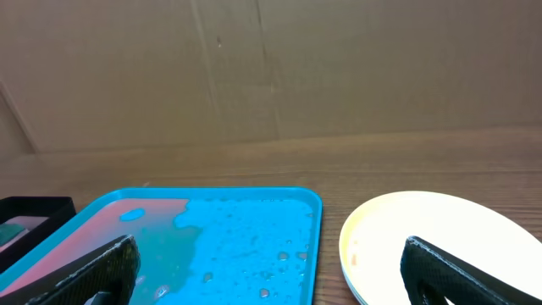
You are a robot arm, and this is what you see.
Query: The point at [163, 268] is it farther from camera than the plain brown panel wall seen at [271, 69]? Format: JSON
Result: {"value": false}
Query: Where along the depth axis is the point at [373, 52], counting from the camera in inches? A rough figure will do. Format: JSON
Result: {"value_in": 21}
Query: Guess how far the point at [519, 139] is from the lens. Give it in inches. A rough figure will do. Format: JSON
Result: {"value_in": 19}
